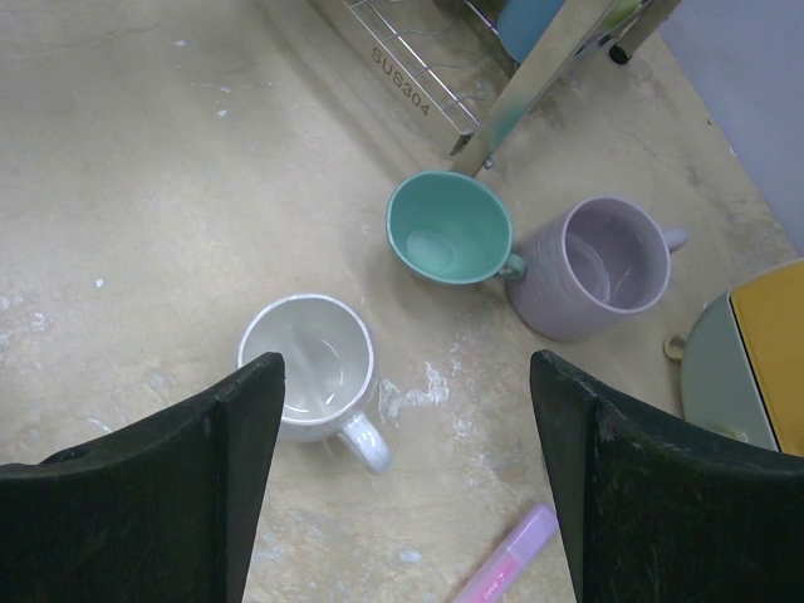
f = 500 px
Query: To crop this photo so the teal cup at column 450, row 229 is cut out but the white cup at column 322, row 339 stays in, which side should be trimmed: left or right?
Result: Right.
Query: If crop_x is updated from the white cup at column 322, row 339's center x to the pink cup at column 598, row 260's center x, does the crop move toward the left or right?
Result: Right.
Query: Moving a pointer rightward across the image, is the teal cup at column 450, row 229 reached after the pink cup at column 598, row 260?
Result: No.
